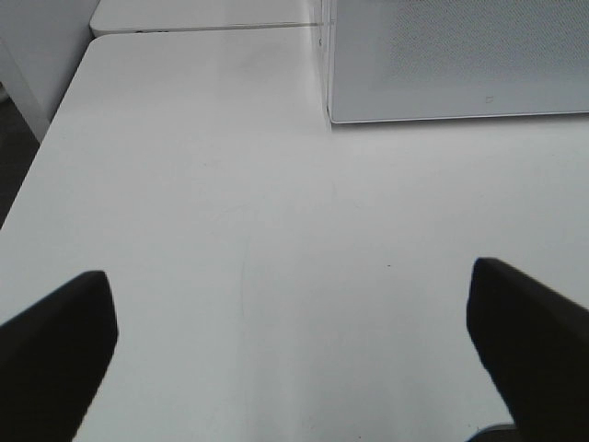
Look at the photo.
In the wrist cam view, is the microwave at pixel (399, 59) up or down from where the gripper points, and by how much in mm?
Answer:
Move 41 mm up.
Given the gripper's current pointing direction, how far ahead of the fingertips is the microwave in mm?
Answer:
Roughly 398 mm ahead of the tips.
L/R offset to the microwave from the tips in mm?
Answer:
Best guess: 118 mm to the right.
